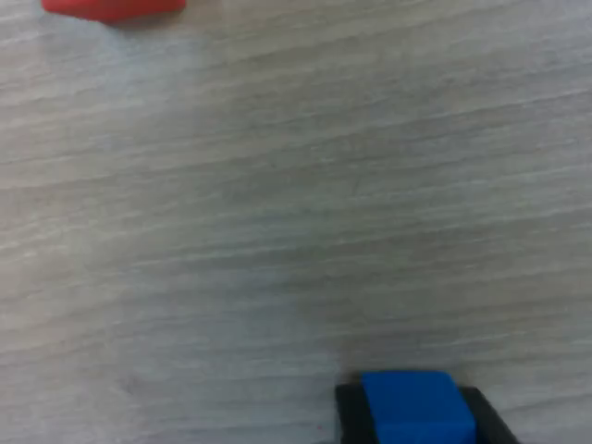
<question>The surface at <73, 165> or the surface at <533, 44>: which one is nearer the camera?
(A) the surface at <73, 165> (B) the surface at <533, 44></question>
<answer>B</answer>
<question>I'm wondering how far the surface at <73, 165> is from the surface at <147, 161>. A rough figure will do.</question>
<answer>2 centimeters</answer>
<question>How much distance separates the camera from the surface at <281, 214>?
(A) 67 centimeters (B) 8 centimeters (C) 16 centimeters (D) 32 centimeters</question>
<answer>C</answer>
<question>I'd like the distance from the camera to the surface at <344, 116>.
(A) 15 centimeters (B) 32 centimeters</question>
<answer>A</answer>
